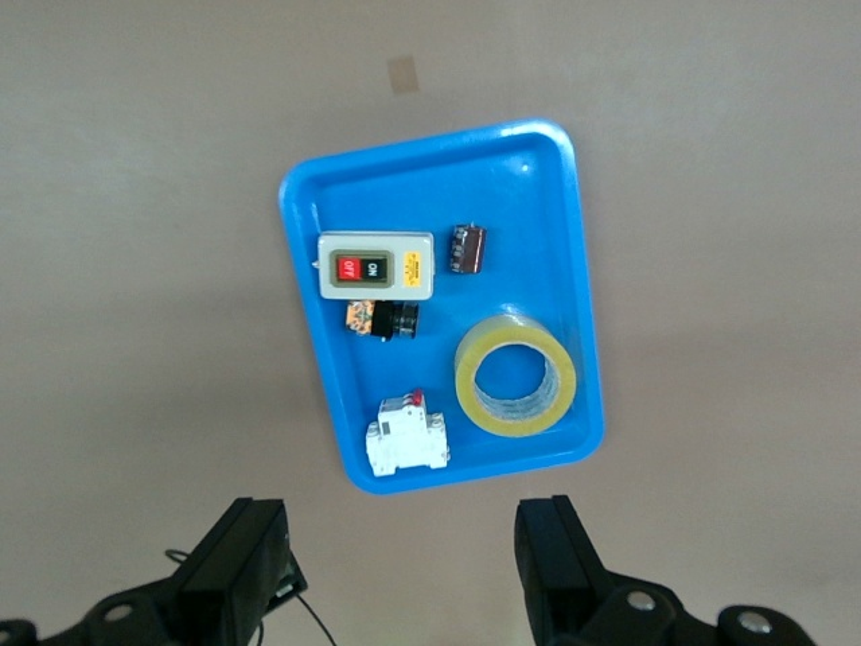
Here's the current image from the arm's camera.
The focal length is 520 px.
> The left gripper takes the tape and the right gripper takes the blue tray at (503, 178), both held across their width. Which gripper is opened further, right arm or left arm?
right arm
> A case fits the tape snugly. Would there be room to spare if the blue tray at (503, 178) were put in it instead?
no
